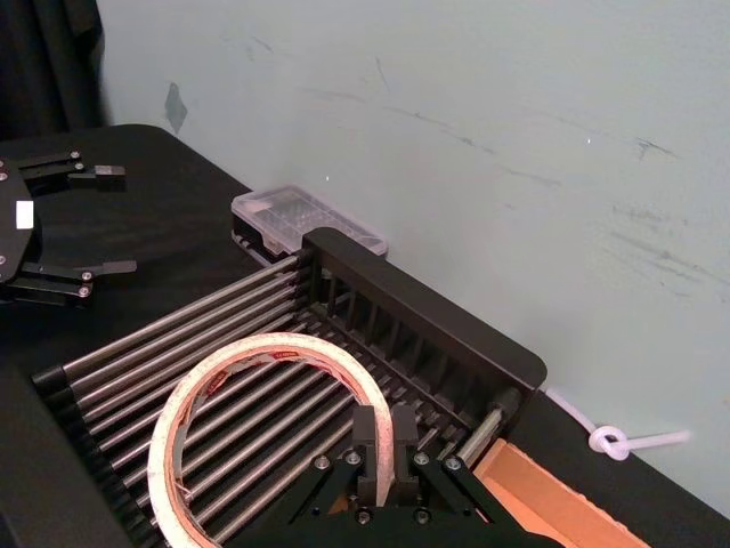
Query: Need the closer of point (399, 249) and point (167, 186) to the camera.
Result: Point (399, 249) is the nearer one.
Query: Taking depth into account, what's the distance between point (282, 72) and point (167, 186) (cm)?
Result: Estimated: 22.4cm.
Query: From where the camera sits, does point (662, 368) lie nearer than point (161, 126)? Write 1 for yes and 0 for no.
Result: 1
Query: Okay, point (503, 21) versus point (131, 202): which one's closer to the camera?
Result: I'd say point (503, 21).
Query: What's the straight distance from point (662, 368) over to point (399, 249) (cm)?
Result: I get 24.4cm.
